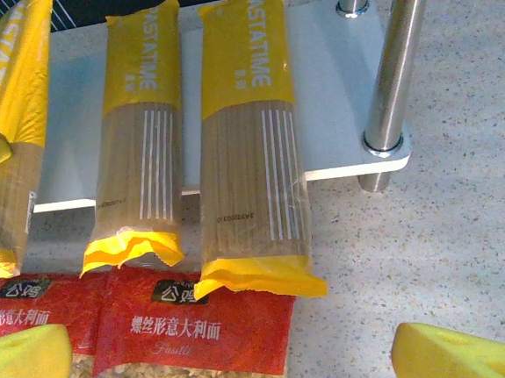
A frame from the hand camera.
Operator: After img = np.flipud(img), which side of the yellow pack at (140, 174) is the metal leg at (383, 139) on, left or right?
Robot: Right
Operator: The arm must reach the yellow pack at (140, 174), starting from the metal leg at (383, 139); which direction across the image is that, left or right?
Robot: Left
